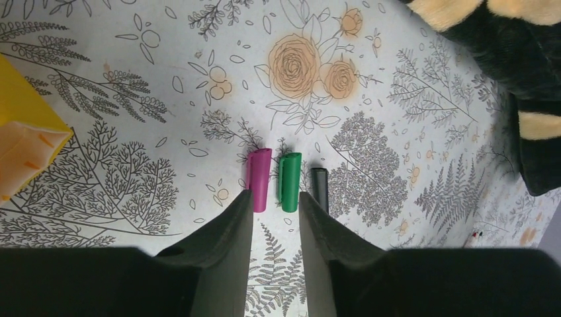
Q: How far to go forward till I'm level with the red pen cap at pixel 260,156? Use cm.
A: 3.2 cm or so.
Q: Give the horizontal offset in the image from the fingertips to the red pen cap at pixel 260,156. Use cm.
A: 1.1 cm to the left to line up with the red pen cap at pixel 260,156.
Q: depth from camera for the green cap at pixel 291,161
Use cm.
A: Roughly 18.7 cm.
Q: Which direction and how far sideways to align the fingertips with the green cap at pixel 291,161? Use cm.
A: 0.8 cm to the right to line up with the green cap at pixel 291,161.
